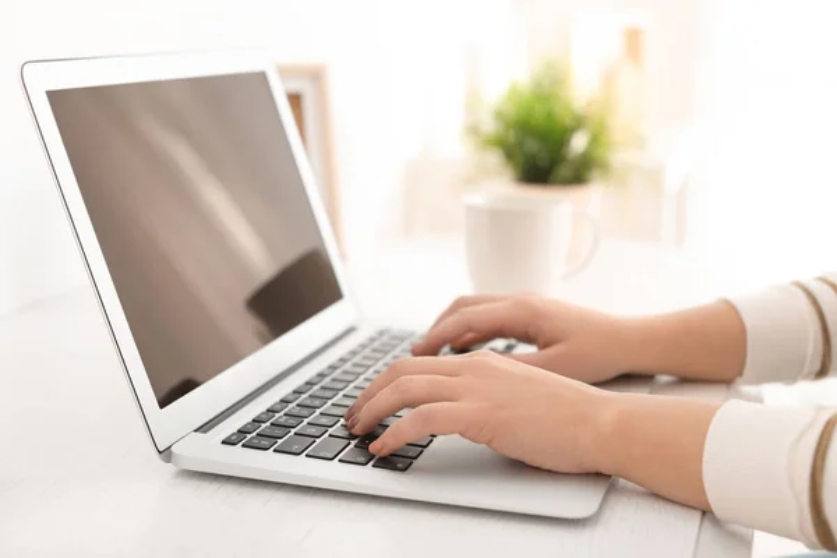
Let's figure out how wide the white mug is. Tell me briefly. My estimate is 10 cm.
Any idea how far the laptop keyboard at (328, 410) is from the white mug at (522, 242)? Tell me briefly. The distance is about 30 cm.
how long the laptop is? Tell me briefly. I'd say 41 cm.
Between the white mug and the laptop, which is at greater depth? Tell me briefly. The white mug is further.
